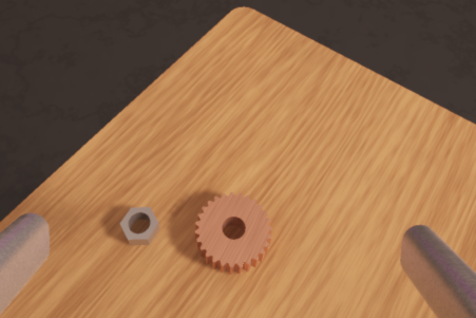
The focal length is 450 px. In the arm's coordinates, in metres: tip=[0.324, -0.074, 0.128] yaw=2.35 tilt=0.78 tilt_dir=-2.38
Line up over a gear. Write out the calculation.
Gear: pixel (241, 218)
Spot straight below the gripper: (221, 315)
Offset right in the picture ≈ 0.008 m
Offset up in the picture ≈ 0.042 m
Picture right, in the arm's axes = (cos(yaw), sin(yaw)) = (cos(2.35), sin(2.35)) = (-0.703, 0.711)
Picture up, in the arm's axes = (-sin(yaw), cos(yaw)) = (-0.711, -0.703)
Move = offset right × picture right + offset up × picture up = 0.008 × (-0.703, 0.711) + 0.042 × (-0.711, -0.703) = (-0.035, -0.024) m
Target = tip + move = (0.324, -0.074) + (-0.035, -0.024) = (0.289, -0.098) m
Length of the move = √((-0.035)² + (-0.024)²) = 0.042 m
Already lined up (within 0.02 m)? 0.042 ≥ 0.02, so no
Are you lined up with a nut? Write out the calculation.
Nut: pixel (135, 217)
Spot straight below the gripper: (221, 315)
Offset right in the picture ≈ -0.044 m
Offset up in the picture ≈ 0.044 m
Picture right, in the arm's axes = (cos(yaw), sin(yaw)) = (cos(2.35), sin(2.35)) = (-0.703, 0.711)
Picture up, in the arm's axes = (-sin(yaw), cos(yaw)) = (-0.711, -0.703)
Move = offset right × picture right + offset up × picture up = -0.044 × (-0.703, 0.711) + 0.044 × (-0.711, -0.703) = (0.000, -0.062) m
Target = tip + move = (0.324, -0.074) + (0.000, -0.062) = (0.324, -0.136) m
Length of the move = √(0.000² + (-0.062)²) = 0.062 m
Lined up (within 0.02 m)? 0.062 ≥ 0.02, so no
